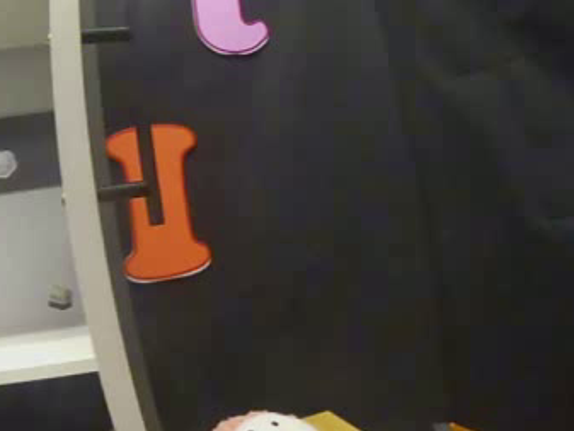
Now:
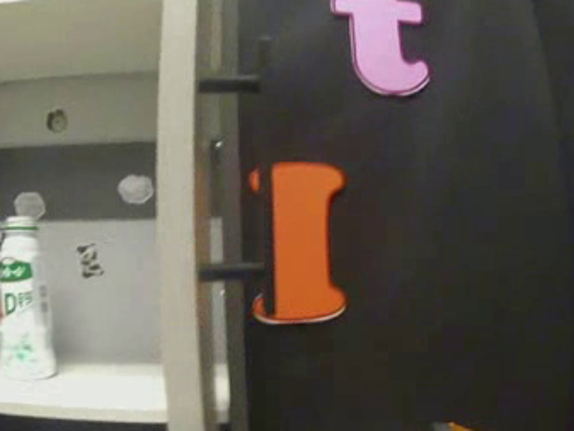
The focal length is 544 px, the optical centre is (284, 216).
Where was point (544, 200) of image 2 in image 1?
[385, 143]
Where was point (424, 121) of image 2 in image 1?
[266, 78]
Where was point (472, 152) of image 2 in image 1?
[313, 104]
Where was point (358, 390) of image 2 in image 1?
[236, 339]
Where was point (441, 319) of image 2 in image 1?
[303, 262]
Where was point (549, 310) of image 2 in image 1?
[404, 245]
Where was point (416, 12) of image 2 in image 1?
out of view
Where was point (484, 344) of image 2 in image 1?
[347, 282]
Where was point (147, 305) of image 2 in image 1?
[25, 277]
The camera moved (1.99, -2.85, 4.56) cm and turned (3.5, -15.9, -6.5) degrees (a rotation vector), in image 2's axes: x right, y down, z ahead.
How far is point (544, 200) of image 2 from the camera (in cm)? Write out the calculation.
In image 1: (385, 143)
Lens distortion: too large to triangulate
Estimated depth ≈ 96.6 cm
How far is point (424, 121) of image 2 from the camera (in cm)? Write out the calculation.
In image 1: (266, 78)
Lens distortion: too large to triangulate
Estimated depth ≈ 95.0 cm
